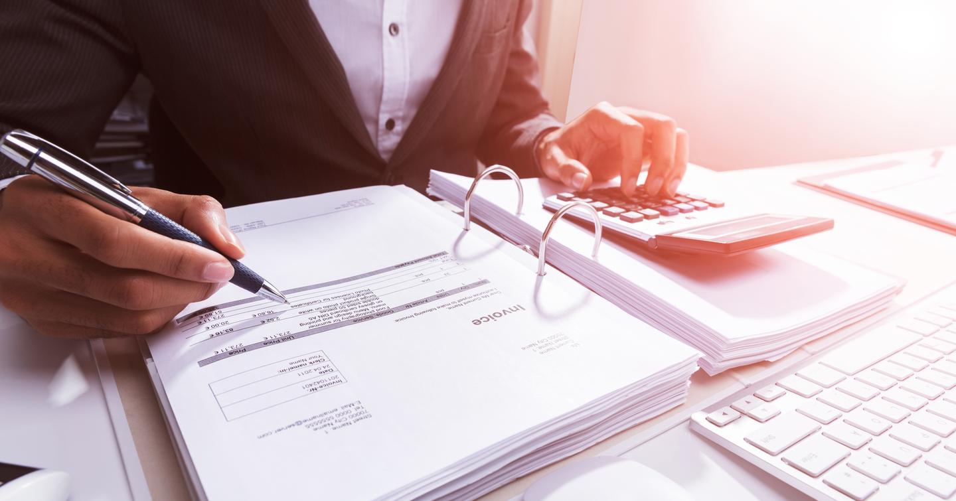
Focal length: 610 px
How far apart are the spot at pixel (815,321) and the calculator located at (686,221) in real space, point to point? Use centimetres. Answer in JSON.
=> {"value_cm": 11.9}
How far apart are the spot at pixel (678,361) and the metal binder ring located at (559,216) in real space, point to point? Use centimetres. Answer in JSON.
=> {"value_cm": 11.1}
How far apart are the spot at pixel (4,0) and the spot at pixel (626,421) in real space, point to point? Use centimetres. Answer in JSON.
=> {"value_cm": 54.6}
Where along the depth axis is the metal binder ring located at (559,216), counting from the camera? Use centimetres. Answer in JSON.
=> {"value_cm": 35.7}
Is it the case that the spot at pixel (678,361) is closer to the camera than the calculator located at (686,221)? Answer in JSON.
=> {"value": true}
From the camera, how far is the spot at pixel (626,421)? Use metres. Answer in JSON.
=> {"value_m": 0.282}
